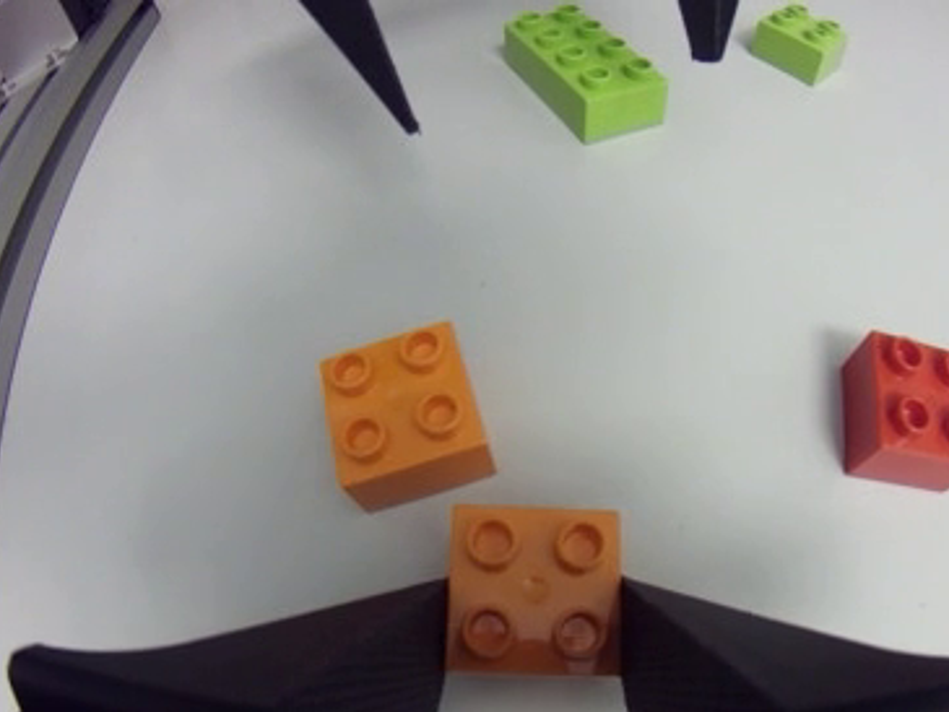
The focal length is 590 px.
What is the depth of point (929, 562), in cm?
12.2
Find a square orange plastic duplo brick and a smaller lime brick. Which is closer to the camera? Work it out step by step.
Square orange plastic duplo brick: pixel (531, 554), depth ≈ 10.8 cm
Smaller lime brick: pixel (799, 42), depth ≈ 18.2 cm
Compare the depths: 10.8 < 18.2
Answer: square orange plastic duplo brick
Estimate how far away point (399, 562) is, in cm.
12.6
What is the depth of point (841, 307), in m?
0.151
